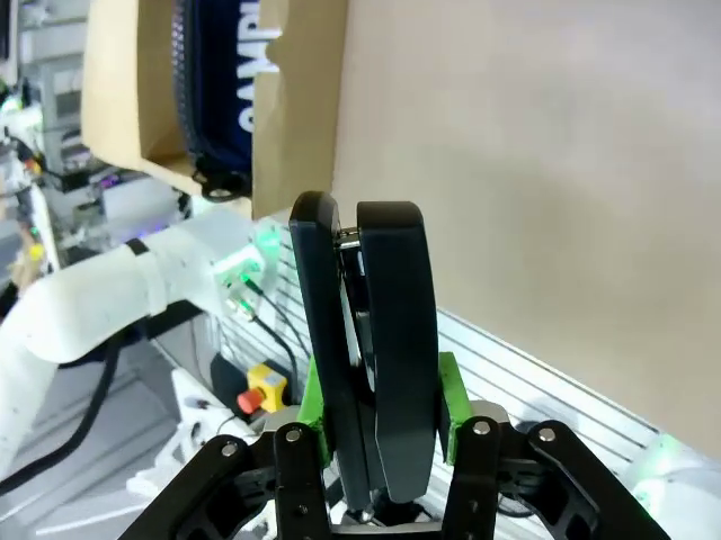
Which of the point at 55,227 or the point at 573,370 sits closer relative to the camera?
the point at 573,370

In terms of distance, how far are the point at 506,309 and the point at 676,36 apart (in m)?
0.22

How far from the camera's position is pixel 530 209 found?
24.9 centimetres

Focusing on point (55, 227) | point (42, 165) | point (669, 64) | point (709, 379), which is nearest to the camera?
point (669, 64)

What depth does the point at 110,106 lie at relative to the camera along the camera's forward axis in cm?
36.8

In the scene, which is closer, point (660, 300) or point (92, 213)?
point (660, 300)

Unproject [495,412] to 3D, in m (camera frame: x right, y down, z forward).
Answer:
(0.039, 0.039, 0.110)

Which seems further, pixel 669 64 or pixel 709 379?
pixel 709 379

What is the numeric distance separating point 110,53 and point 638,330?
21.38 inches

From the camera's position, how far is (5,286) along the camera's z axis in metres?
1.92

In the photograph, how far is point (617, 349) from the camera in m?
0.24

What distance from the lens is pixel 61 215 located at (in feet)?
5.87

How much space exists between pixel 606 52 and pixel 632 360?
0.20 metres

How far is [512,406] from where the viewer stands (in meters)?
0.49

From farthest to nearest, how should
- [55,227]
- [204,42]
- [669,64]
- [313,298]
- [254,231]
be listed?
[55,227] > [254,231] > [204,42] > [669,64] > [313,298]

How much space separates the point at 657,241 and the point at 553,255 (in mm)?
71

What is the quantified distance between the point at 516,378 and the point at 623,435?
16.1cm

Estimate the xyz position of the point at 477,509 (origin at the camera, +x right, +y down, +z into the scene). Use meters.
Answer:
(0.026, 0.051, 0.078)

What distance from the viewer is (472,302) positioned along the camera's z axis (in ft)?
0.99

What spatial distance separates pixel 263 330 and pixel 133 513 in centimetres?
40.6

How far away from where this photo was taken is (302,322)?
2.199 feet

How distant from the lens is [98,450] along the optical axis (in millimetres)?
2950

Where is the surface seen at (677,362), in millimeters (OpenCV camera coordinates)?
(216, 58, 216)
